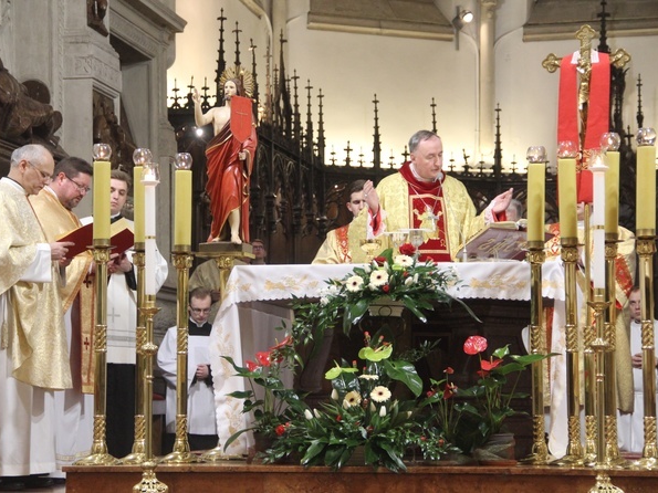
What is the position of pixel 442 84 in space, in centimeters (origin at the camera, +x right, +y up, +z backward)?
(155, 220, -1679)

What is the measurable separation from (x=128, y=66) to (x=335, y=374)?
7.37 metres

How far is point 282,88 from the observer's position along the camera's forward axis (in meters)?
13.1

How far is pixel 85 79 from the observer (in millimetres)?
9650

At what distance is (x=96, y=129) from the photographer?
9729 millimetres

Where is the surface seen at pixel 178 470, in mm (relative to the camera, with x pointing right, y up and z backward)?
(-607, -904, -4975)

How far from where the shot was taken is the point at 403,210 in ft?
22.9

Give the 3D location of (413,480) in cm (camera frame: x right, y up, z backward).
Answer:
(33, -92, -485)

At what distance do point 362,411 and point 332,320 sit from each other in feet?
1.49

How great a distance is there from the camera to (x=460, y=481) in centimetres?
482

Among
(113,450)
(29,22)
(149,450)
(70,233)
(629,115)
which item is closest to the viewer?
(149,450)

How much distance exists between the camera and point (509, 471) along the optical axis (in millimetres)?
4768

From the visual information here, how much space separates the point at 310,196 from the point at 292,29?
3340mm

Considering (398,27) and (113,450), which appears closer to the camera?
(113,450)

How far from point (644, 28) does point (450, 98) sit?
2.70 metres

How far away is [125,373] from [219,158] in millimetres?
1882

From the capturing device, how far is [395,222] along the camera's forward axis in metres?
6.96

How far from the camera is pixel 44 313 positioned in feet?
21.5

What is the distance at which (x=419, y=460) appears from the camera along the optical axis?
512 cm

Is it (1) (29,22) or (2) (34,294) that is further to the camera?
(1) (29,22)

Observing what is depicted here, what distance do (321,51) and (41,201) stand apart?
9.41 m

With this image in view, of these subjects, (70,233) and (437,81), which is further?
(437,81)

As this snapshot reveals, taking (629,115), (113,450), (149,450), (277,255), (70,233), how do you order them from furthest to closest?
(629,115) > (277,255) > (113,450) > (70,233) > (149,450)
